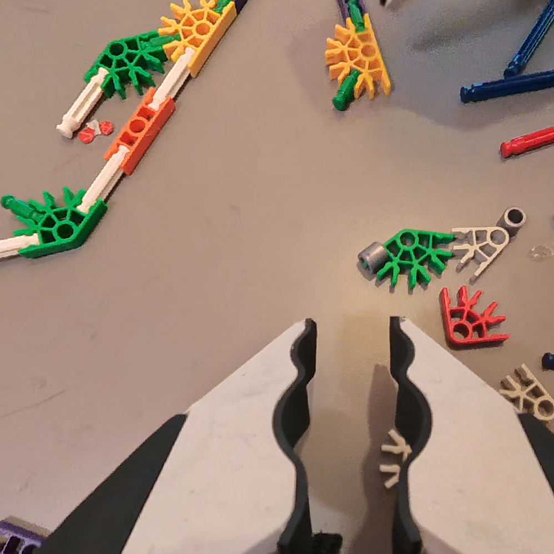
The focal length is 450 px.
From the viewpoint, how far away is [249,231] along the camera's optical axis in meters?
0.20

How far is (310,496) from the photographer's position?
0.16m

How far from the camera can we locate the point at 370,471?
0.16 m

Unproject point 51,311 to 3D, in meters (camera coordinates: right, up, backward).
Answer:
(-0.087, -0.019, -0.200)

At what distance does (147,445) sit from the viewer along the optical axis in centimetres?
8.7

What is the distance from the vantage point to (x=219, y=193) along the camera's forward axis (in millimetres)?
209

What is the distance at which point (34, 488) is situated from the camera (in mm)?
174

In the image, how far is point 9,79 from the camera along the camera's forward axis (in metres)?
0.24

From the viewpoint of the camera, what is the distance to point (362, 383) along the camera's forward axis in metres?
0.17

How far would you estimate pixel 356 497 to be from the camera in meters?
0.15
